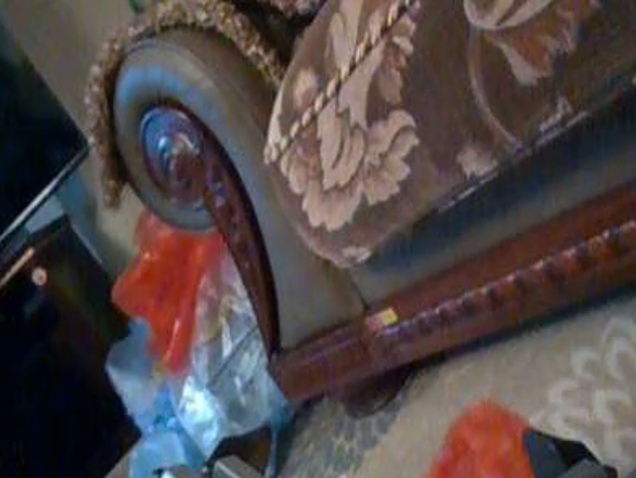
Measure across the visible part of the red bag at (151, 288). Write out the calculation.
Real span ≈ 16.8 cm
Endpoints: (119, 279), (195, 302)
Span in pixels = sqrt((195 - 119)^2 + (302 - 279)^2) = 79 px
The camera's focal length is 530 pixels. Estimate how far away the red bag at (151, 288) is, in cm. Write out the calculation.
Distance from the camera = focal length * real span / span in pixels = 530 * 16.8 / 79 = 112.7 cm
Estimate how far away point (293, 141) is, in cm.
62.8
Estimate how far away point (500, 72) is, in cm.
47.3
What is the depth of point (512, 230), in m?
0.649
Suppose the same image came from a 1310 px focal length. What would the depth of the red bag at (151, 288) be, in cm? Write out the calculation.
Distance from the camera = focal length * real span / span in pixels = 1310 * 16.8 / 79 = 278.6 cm
